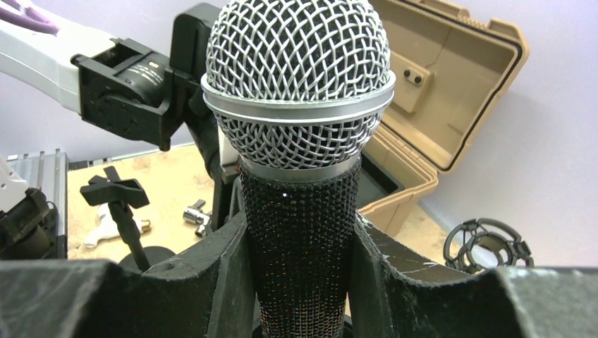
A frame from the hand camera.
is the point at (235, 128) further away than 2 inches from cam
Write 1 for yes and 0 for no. 1
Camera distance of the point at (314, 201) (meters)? 0.083 meters.
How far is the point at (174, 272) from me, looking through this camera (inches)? I'd say 2.7 inches.
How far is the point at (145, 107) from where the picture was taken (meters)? 0.241 meters.
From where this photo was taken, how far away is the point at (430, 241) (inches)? Its depth is about 25.7 inches.
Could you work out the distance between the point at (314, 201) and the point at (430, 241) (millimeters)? Roughly 643 millimeters.
